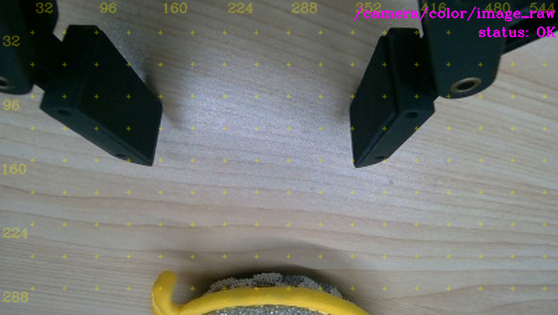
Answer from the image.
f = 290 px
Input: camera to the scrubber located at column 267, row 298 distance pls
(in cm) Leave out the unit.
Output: 11.9
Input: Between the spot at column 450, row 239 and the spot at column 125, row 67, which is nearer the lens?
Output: spot at column 125, row 67
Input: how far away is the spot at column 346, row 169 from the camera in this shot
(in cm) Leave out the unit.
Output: 11.7
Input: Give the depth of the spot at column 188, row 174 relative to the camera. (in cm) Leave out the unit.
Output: 11.8
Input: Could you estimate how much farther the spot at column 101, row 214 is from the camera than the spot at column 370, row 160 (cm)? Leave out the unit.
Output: 4.4
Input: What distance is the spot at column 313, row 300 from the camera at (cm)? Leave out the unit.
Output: 12.3
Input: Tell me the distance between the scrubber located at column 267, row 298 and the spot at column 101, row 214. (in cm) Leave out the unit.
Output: 8.3
